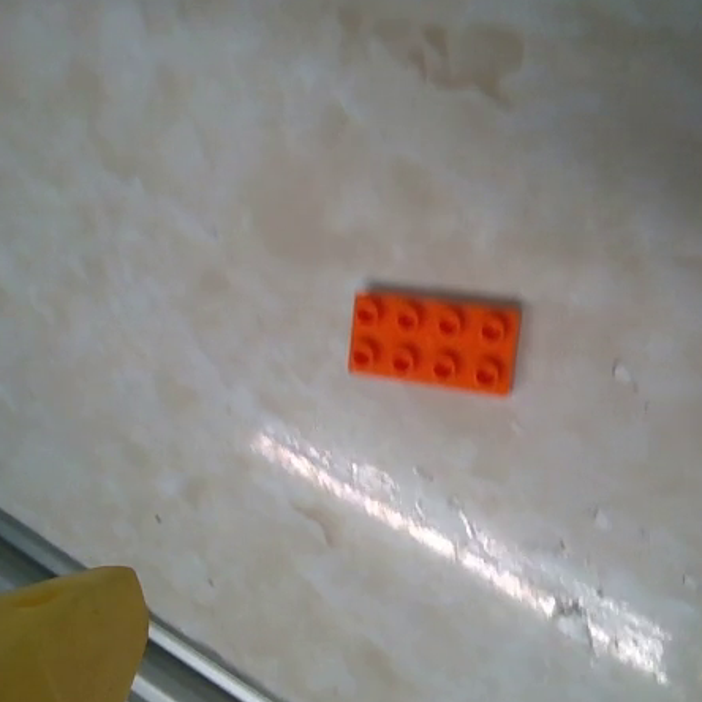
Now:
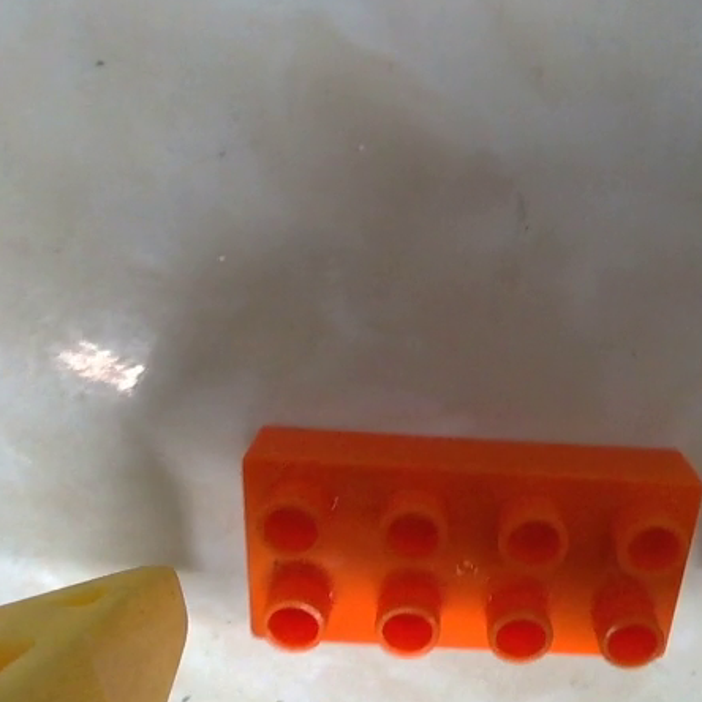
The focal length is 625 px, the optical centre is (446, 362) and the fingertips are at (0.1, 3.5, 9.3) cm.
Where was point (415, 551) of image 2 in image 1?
[406, 330]
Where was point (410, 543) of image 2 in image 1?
[405, 326]
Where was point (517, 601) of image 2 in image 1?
[442, 354]
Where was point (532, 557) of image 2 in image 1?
[448, 335]
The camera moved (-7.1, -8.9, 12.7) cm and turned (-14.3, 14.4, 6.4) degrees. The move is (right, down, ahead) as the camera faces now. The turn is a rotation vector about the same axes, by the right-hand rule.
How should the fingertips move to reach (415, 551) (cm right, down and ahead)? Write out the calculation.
Match in image 1: (406, 330)
Lens distortion: small
Corrected for the turn = (406, 330) rotated by (14.3, -14.4, -6.4) degrees = (223, 176)
Disparity in y = 176 - 551 = -375 px
Pixels from centre = 176 - 362 = -186 px
Depth = (focal length * move down - pixels from centre * move ahead) / disparity = (625 * (-8.9) - (-186) * 12.7) / (-375) = (-5562.5 - (-2362.2)) / (-375) = -3200.3 / (-375) = 8.5 cm
Right of the camera = (x - centre x) * depth / focal length = (415 - 446) * 8.5 / 625 = -0.4 cm
Down from the camera = (y - centre y) * depth / focal length = (551 - 362) * 8.5 / 625 = 2.6 cm
Offset = (right, down, depth) - fingertips = (-0.4, 2.6, 8.5) - (0.1, 3.5, 9.3) = (-0.5, -0.9, -0.8) cm
If I closed now, would that point be between the fingertips? maybe
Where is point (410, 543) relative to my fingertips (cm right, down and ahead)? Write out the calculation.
Match in image 1: (405, 326)
Lens distortion: small
Corrected for the turn = (405, 326) rotated by (14.3, -14.4, -6.4) degrees = (221, 172)
Disparity in y = 172 - 543 = -371 px
Pixels from centre = 172 - 362 = -190 px
Depth = (focal length * move down - pixels from centre * move ahead) / disparity = (625 * (-8.9) - (-190) * 12.7) / (-371) = (-5562.5 - (-2413)) / (-371) = -3149.5 / (-371) = 8.5 cm
Right of the camera = (x - centre x) * depth / focal length = (410 - 446) * 8.5 / 625 = -0.5 cm
Down from the camera = (y - centre y) * depth / focal length = (543 - 362) * 8.5 / 625 = 2.5 cm
Offset = (right, down, depth) - fingertips = (-0.5, 2.5, 8.5) - (0.1, 3.5, 9.3) = (-0.6, -1.0, -0.8) cm
If I closed now, would that point be between the fingertips? maybe
